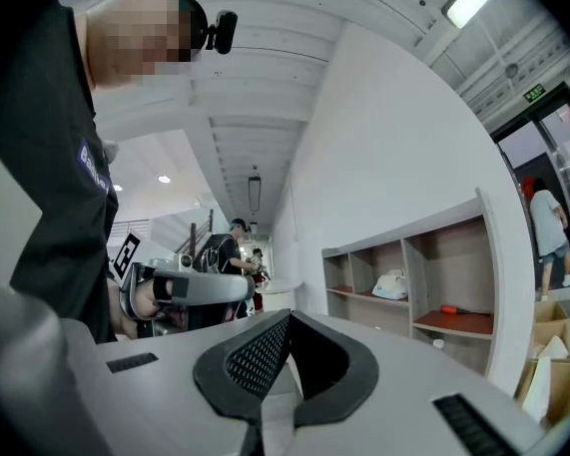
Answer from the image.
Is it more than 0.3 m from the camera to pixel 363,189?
yes
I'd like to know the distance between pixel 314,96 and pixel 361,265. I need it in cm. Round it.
159 cm
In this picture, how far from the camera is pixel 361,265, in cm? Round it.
67 cm
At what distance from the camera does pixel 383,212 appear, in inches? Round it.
24 in
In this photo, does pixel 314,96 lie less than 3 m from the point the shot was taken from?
yes
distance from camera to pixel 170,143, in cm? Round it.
237 cm
